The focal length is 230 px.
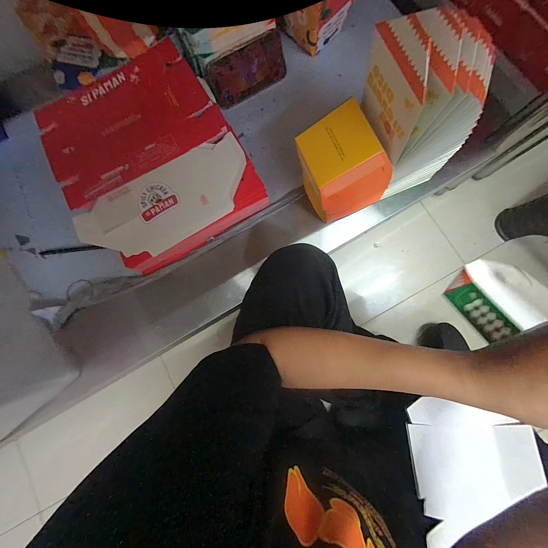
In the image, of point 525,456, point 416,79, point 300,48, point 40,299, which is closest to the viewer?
point 416,79

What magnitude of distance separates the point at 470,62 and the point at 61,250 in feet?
2.367

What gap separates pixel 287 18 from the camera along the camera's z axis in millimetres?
467

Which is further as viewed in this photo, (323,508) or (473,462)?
(473,462)

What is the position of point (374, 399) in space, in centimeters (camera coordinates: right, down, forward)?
(20.8, 26.0, 47.8)

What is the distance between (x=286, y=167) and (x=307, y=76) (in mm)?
206

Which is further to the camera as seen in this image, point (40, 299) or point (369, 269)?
point (369, 269)

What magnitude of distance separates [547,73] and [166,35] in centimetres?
71.8

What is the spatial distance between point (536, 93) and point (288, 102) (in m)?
0.487

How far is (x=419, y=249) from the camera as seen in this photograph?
1.947 ft

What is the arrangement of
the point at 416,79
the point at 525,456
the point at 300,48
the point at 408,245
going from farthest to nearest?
the point at 408,245, the point at 300,48, the point at 525,456, the point at 416,79

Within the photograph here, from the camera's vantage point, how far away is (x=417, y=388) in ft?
0.696

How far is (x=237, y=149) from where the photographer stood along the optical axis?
1.293 ft

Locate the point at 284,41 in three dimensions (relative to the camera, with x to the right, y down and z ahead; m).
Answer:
(0.023, -0.498, 0.494)

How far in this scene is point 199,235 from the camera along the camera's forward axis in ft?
1.395

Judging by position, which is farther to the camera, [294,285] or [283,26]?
[283,26]

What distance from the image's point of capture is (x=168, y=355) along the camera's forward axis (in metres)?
0.568

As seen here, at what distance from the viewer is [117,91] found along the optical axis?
0.423m

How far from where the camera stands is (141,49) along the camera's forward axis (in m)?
0.423

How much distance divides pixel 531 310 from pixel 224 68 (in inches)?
24.19

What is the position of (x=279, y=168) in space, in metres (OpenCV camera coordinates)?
(0.011, -0.218, 0.475)

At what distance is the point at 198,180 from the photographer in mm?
383

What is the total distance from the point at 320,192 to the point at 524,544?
44.0 cm
